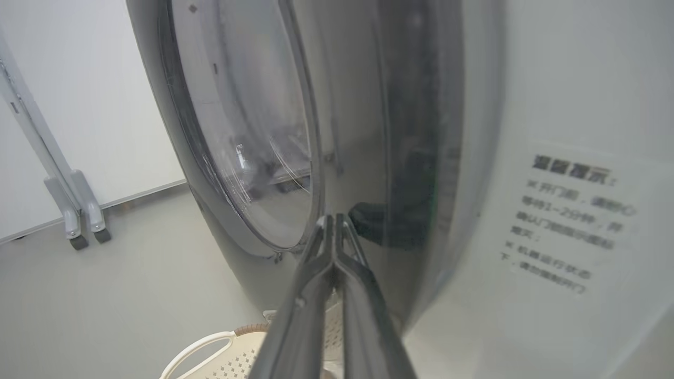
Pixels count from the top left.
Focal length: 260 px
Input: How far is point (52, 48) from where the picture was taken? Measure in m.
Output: About 0.705 meters.
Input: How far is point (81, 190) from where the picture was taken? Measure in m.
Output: About 0.914 meters.
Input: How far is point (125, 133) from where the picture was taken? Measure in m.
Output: About 0.911 meters.
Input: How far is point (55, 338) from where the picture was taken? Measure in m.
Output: About 0.500 meters.
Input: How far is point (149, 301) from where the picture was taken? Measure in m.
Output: About 0.590 meters.
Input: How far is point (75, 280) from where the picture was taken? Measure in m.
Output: About 0.641 meters.
